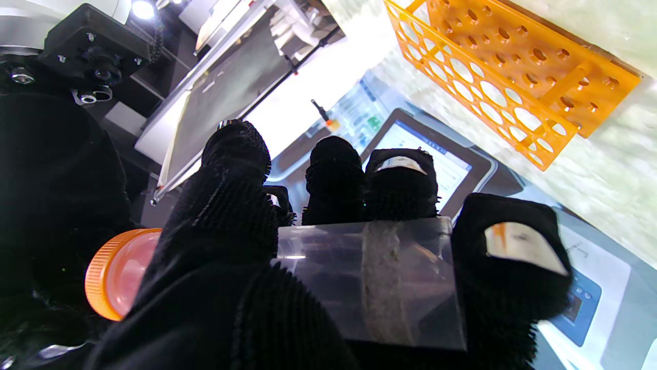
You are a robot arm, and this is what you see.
Q1. Need the closer of the point at x=548, y=52 and the point at x=498, y=47 to the camera.
A1. the point at x=548, y=52

Q2. Need the camera-distance difference: the point at x=216, y=109 minus the point at x=565, y=40.
A2. approx. 1.731 meters

Q3. Give me the depth of the point at x=87, y=124.
A3. approx. 0.184 meters

Q4. how far away is the point at x=565, y=40 from the point at x=216, y=109
A4. approx. 2.006 meters

Q5. So is the point at x=359, y=33 further from the camera than 1 meter, would you say? (yes/no)
A5. no

